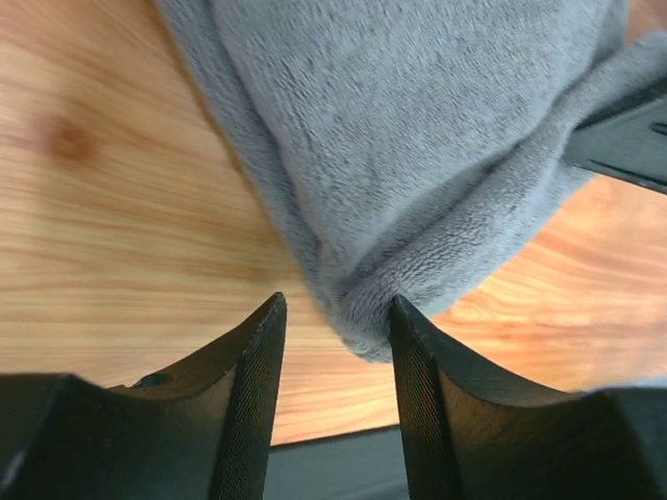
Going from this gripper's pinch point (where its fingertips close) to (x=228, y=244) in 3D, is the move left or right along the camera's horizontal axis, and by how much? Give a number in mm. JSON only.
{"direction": "left", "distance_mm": 36}

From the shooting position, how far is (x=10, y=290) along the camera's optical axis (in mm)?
107

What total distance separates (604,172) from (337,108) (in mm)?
131

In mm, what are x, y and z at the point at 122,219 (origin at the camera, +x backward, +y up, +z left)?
(-116, 10, 63)

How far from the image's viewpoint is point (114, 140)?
0.351ft

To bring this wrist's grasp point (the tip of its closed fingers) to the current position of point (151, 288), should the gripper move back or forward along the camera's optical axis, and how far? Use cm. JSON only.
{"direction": "back", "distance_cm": 2.1}

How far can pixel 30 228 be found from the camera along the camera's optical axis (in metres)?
0.104

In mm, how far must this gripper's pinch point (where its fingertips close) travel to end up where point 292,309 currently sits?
22

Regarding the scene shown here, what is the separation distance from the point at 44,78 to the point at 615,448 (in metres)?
0.125

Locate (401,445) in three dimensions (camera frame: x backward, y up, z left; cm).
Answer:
(-24.5, -11.7, -3.7)

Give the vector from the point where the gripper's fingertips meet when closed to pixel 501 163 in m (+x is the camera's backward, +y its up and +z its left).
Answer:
(-0.015, 0.057, -0.066)

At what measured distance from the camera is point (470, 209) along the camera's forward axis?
0.157 m

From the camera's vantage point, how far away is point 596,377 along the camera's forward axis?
0.403 m

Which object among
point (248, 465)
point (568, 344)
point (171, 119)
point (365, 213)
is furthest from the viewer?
point (568, 344)

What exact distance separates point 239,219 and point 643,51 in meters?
0.194

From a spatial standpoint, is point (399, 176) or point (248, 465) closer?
point (248, 465)

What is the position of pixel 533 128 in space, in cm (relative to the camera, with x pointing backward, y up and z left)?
(-16.5, 5.1, -7.9)

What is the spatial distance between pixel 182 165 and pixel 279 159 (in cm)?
2.9

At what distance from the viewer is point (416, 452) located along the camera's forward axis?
0.098 meters

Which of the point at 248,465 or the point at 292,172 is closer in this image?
the point at 248,465

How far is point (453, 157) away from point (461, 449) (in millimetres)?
107

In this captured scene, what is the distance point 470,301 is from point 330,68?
15.9 cm

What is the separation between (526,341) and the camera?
287 millimetres

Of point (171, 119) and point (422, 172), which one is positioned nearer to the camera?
point (171, 119)

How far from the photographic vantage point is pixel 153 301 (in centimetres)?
13.0

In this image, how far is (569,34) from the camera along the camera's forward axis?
0.158 m

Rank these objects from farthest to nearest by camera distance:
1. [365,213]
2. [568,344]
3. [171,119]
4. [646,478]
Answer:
[568,344]
[365,213]
[171,119]
[646,478]
